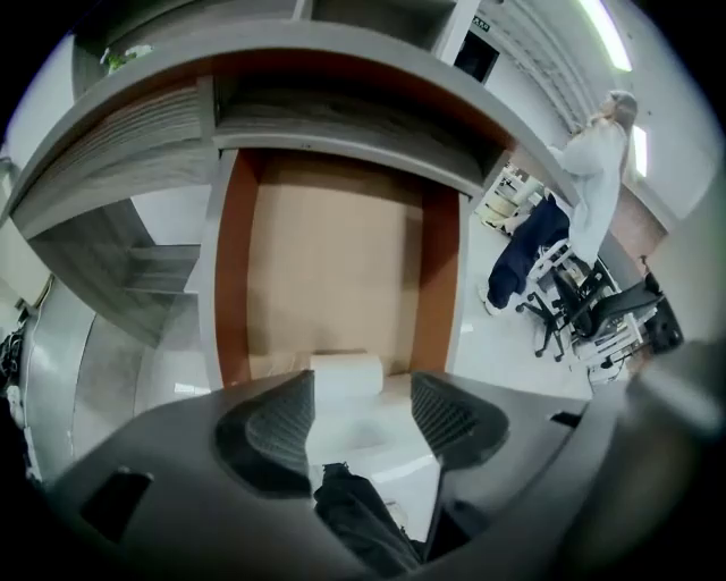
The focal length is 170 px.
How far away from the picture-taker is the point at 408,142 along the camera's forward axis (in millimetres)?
94

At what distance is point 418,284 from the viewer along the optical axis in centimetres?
17.2

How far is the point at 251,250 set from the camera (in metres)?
0.14

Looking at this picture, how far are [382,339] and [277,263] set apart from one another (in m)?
0.12

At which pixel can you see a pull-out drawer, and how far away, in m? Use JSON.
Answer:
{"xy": [328, 271], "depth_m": 0.152}

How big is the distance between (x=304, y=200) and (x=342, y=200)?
0.115 ft

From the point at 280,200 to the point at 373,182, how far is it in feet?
0.30

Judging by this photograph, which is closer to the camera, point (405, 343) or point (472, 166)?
point (472, 166)

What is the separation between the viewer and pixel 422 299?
0.17m

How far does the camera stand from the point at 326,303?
0.503ft

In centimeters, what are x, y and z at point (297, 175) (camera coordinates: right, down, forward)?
(-6.3, -11.1, 13.9)

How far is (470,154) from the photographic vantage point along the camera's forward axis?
0.10m

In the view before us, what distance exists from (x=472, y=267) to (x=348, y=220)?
1.40 meters

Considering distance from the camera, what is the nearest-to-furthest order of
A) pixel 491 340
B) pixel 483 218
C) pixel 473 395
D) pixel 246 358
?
pixel 473 395
pixel 246 358
pixel 491 340
pixel 483 218

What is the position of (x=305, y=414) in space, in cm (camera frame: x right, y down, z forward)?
(-3.1, 6.6, 7.8)

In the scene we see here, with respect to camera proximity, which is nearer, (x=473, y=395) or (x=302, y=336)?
(x=473, y=395)

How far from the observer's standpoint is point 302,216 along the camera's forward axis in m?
0.14

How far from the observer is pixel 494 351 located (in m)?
0.83
